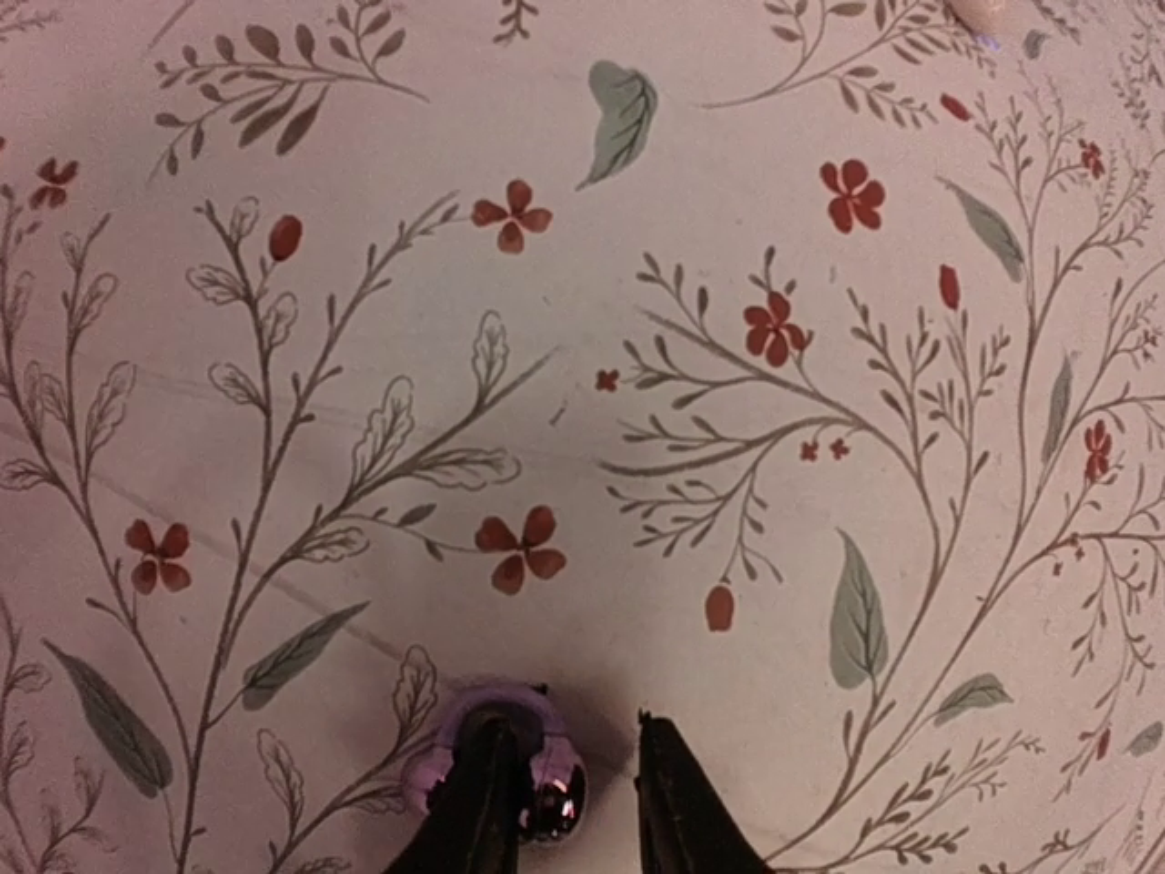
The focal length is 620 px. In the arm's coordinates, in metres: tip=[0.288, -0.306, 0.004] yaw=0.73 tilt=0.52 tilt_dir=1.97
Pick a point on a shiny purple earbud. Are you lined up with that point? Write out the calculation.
Shiny purple earbud: pixel (556, 791)
Where the gripper would land: (579, 742)
Offset right in the picture ≈ -0.005 m
Offset up in the picture ≈ -0.005 m
Picture right, in the arm's axes = (cos(yaw), sin(yaw)) = (cos(0.73), sin(0.73)) = (0.745, 0.667)
Picture up, in the arm's axes = (-sin(yaw), cos(yaw)) = (-0.667, 0.745)
Move = offset right · picture right + offset up · picture up = -0.005 · (0.745, 0.667) + (-0.005) · (-0.667, 0.745) = (0.000, -0.007) m
Target = tip + move = (0.288, -0.306) + (0.000, -0.007) = (0.288, -0.313) m
Distance to move = √(0.000² + (-0.007)²) = 0.007 m
Lined up (within 0.02 m)? 0.007 < 0.02, so yes
